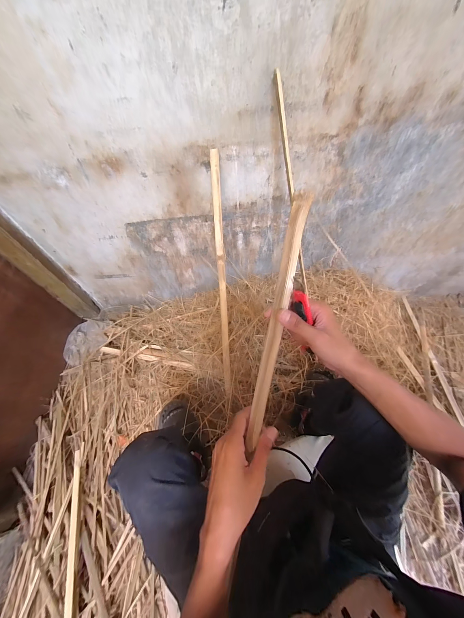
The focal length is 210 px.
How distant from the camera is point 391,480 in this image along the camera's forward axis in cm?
39.5

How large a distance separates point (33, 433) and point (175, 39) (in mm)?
1312

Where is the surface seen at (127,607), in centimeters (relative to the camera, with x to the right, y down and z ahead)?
(-29.1, 83.0, 59.2)

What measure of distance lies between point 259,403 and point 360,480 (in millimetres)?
293

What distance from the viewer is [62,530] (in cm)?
67.5

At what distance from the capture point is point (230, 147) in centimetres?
59.7

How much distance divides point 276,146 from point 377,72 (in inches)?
9.66

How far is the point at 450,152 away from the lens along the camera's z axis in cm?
60.1

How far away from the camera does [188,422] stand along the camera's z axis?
0.768 meters

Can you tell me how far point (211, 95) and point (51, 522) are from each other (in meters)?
1.317

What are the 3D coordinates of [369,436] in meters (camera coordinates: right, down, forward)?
(0.273, 0.253, 0.424)

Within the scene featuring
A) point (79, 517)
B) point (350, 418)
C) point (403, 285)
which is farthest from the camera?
point (403, 285)

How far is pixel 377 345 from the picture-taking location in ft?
2.641

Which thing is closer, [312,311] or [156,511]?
[312,311]

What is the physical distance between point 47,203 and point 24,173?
95 millimetres

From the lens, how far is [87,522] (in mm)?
699

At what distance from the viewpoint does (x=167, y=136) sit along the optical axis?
0.574 m

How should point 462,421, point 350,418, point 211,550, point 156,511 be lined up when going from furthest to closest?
1. point 462,421
2. point 350,418
3. point 156,511
4. point 211,550

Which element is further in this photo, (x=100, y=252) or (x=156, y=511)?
(x=100, y=252)

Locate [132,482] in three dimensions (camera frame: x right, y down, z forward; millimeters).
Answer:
(-168, 292, 360)

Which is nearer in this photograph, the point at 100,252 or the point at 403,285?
the point at 100,252

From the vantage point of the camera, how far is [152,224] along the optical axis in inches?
31.18

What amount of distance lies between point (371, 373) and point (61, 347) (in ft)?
4.144
